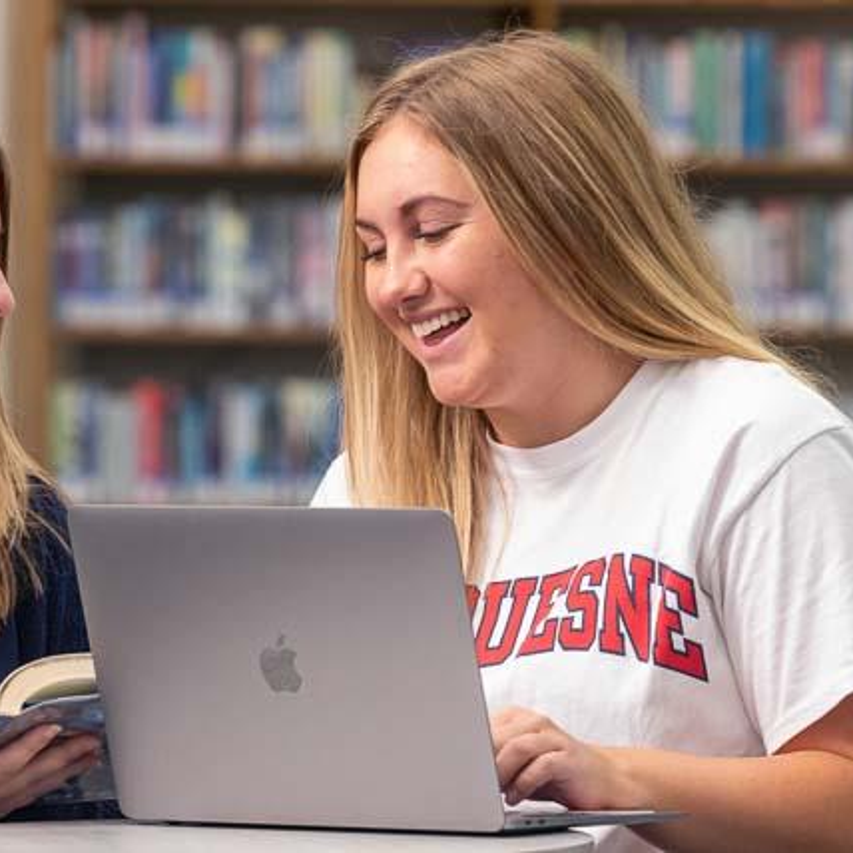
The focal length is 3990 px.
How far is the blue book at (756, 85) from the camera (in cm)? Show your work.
Edge pixels: (756, 31), (758, 152)
True span ≈ 20.1 cm
Span in pixels = sqrt((758 - 756)^2 + (152 - 31)^2) = 121 px
Distance = focal length * true span / span in pixels = 3990 * 20.1 / 121 = 662.8 cm
